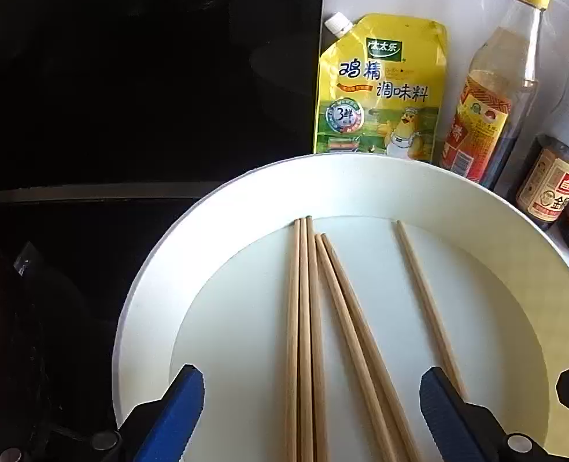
1. Please verify whether the lens is less than 10in from the spot at pixel 34,228. Yes or no?
No
2. From the camera, how far is the spot at pixel 81,341? (in inches) A rough figure will do. Just the number.
8
3. Tell me the distance between the camera and the spot at pixel 76,328. (in inches) A rough figure will do. Just the number.
8
4. Range to the spot at pixel 192,74? (in inches) A rough figure will do. Just the number.
11
5. I need to know: is the spot at pixel 106,156 nearer the camera than the spot at pixel 461,300 is? Yes or no?
No
